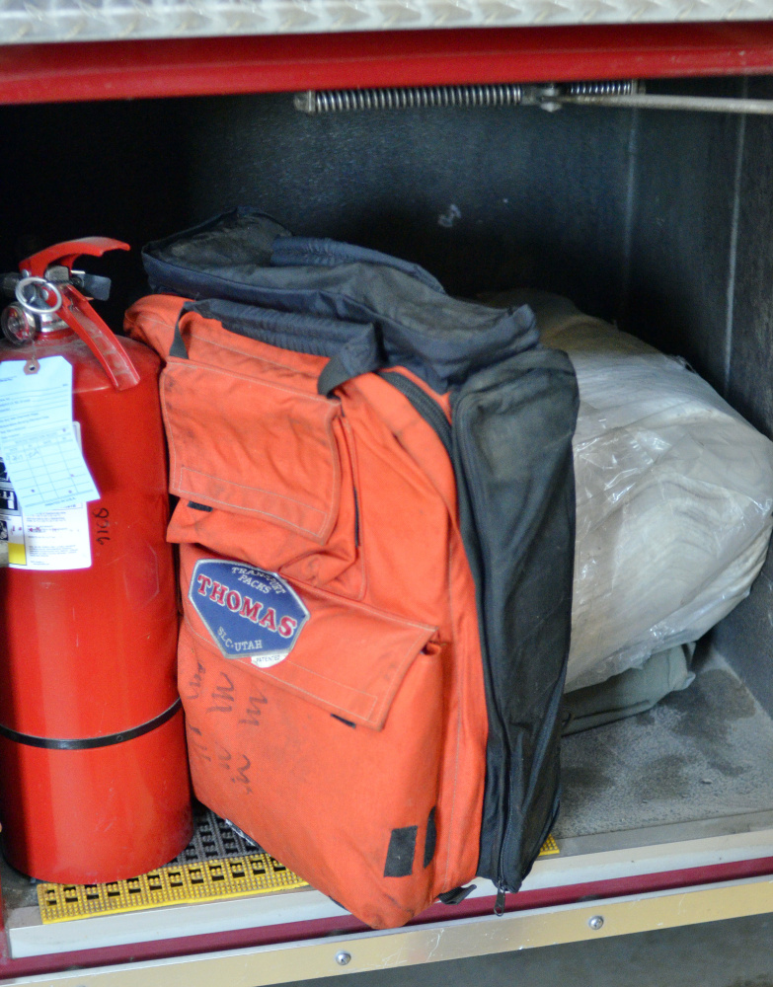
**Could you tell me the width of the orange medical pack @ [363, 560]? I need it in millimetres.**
about 301 millimetres

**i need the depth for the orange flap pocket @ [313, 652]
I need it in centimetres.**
about 118.6 centimetres

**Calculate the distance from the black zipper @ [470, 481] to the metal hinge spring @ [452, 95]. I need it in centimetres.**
about 38.4 centimetres

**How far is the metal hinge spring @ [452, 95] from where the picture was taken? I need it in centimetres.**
about 129.9 centimetres

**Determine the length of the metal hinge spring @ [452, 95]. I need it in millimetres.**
about 283 millimetres

